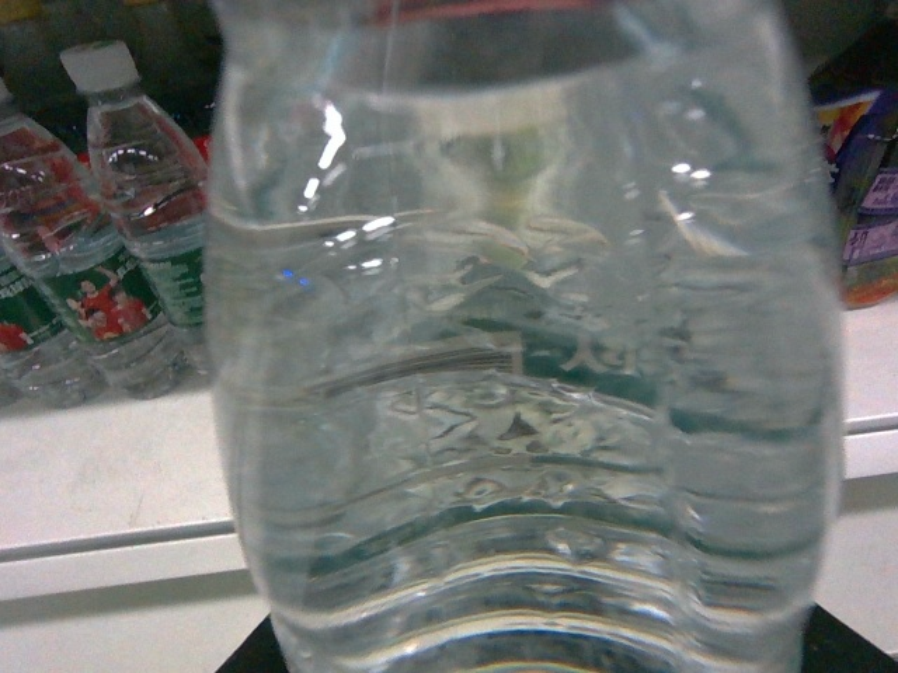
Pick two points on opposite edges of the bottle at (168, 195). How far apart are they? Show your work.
Actual size ≈ 5.6 cm
Edges: (113, 221), (205, 178)
Apparent size = √((205 - 113)² + (221 - 178)²) = 102 px
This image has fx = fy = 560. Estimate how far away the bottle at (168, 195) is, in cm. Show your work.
Distance from the camera = focal length · actual size / apparent size = 560 · 5.6 / 102 = 30.7 cm
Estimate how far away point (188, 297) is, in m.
0.346
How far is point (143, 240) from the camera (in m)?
0.318
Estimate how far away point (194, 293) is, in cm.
34.5
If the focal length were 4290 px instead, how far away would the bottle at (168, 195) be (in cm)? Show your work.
Distance from the camera = focal length · actual size / apparent size = 4290 · 5.6 / 102 = 235.5 cm
